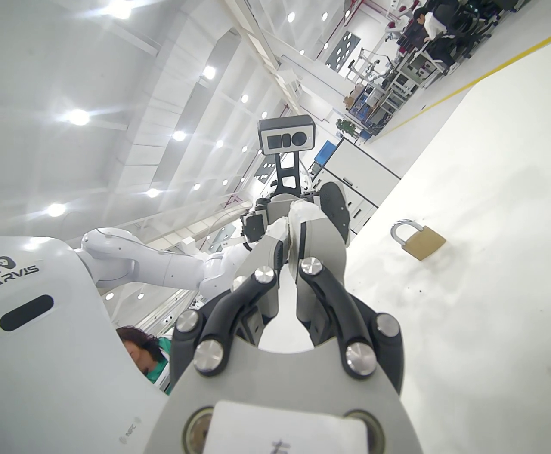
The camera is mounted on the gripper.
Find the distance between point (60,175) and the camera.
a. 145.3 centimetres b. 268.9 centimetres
b.
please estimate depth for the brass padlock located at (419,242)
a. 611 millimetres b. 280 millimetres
b.
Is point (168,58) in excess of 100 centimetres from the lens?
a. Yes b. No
a.
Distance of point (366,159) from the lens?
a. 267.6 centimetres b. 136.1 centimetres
a.
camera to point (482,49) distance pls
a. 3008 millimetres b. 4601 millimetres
a.
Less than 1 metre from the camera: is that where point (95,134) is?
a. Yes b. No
b.
